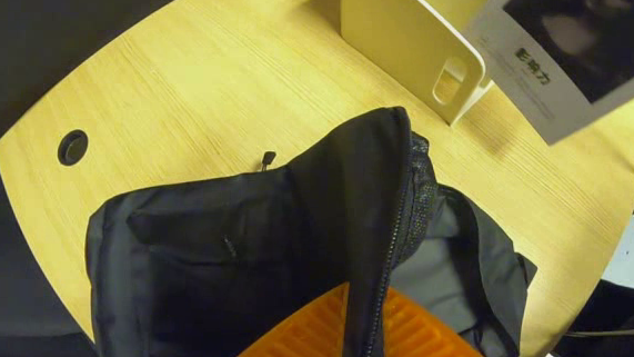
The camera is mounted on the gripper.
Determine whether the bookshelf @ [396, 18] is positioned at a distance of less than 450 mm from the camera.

yep

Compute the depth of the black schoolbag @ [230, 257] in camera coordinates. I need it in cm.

32.6

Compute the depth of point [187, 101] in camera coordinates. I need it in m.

0.433

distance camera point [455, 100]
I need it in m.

0.376

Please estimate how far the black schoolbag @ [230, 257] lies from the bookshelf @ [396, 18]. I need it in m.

0.326

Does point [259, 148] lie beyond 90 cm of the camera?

nope

